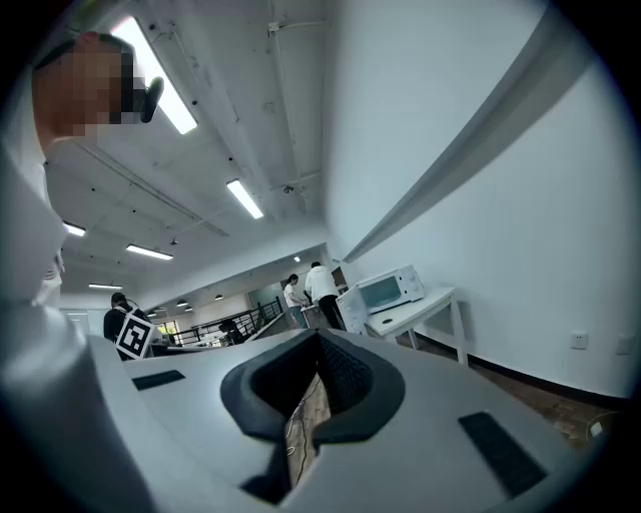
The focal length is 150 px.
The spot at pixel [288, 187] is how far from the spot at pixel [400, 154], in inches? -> Roughly 80.3 in.
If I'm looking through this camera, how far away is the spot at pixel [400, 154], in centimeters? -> Roughly 79.5 cm.
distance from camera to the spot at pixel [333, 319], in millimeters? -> Roughly 2602 mm.
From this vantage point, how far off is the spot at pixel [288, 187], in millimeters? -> Roughly 2453 mm.
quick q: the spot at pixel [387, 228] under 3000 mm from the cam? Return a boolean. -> True
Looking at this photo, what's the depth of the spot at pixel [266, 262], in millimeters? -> Roughly 3817 mm.
